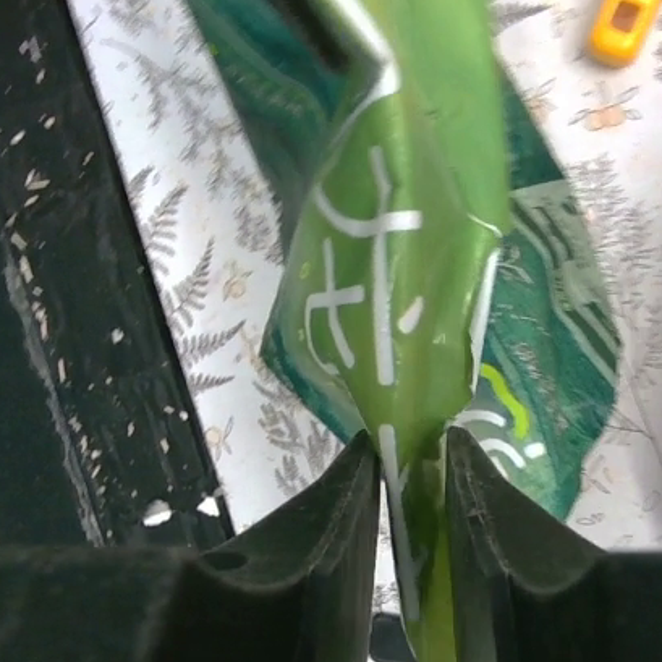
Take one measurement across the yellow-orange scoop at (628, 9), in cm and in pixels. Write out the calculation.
Physical size ≈ 2.2 cm
Opposite edges: (605, 0), (655, 20)
Apparent size = √((655 − 605)² + (20 − 0)²) = 54 px
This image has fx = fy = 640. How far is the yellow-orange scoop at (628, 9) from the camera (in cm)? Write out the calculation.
Depth = focal length × physical size / apparent size = 640 × 2.2 / 54 = 26.1 cm
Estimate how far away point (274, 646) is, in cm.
4.9
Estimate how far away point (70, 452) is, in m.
0.319
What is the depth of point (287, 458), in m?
0.309
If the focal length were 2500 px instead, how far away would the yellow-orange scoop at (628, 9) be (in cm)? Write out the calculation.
Depth = focal length × physical size / apparent size = 2500 × 2.2 / 54 = 101.9 cm
